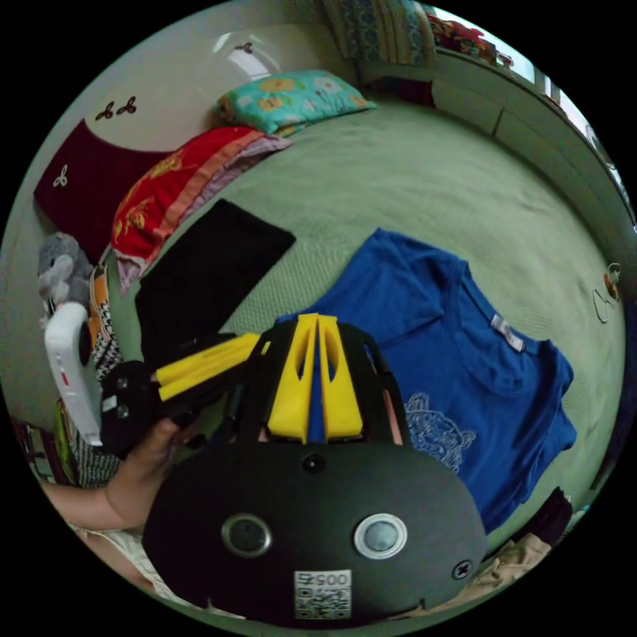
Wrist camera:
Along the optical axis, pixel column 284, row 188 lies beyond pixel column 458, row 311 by fifteen centimetres.
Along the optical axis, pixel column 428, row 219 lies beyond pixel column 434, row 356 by six centimetres.
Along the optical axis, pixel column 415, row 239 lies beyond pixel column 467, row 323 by four centimetres.
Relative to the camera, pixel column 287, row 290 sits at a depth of twenty-nine centimetres.
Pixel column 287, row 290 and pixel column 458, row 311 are twenty-six centimetres apart.
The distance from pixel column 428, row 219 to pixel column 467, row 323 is twenty-one centimetres.
